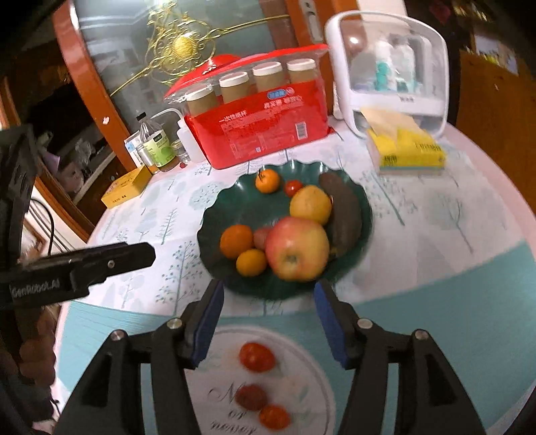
Prompt: If a lamp at the camera lit two equally pale objects, which would get less light, the small red tomato located at (255, 357) or the yellow tissue pack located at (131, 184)?
Response: The yellow tissue pack

Prompt: If a sonar at the camera pinged, whose echo would come back last, the yellow tissue pack or the small red tomato located at (255, 357)?
Response: The yellow tissue pack

Prompt: Wiping the photo from its right edge toward its left edge, which gets reached sooner, the yellow tissue pack or the small red tomato located at (255, 357)?
Response: The small red tomato

Prompt: To hold on to the yellow tissue pack with a single half-width crop, which side should I cut away, right or left?
Response: Right

Prompt: Which would need the larger protective sleeve, the apple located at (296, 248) or the small red tomato located at (255, 357)?
Response: The apple

